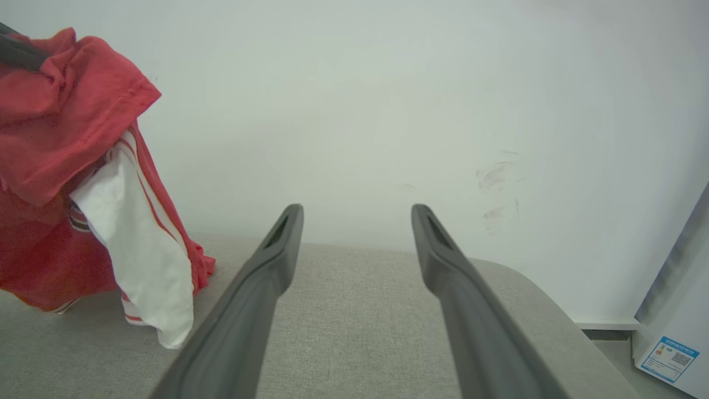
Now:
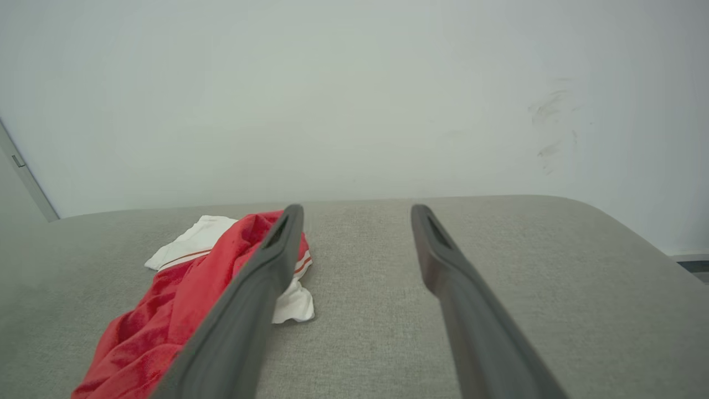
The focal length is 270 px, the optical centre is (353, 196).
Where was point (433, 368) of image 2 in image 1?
out of view
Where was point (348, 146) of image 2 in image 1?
[301, 184]
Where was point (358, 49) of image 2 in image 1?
[323, 91]
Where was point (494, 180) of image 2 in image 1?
hidden
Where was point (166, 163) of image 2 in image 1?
hidden
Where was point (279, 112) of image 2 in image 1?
[232, 138]
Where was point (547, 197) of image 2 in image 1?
[486, 264]
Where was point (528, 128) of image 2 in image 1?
[475, 192]
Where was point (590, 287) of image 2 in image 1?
hidden
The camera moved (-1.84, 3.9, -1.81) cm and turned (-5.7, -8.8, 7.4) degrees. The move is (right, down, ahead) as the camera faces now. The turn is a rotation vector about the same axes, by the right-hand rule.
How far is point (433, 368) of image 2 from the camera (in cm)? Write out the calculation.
In image 1: out of view, so can't triangulate
Estimated depth ≈ 20.6 cm
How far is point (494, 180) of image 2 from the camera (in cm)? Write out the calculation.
In image 1: hidden, so can't triangulate
Estimated depth ≈ 63.2 cm
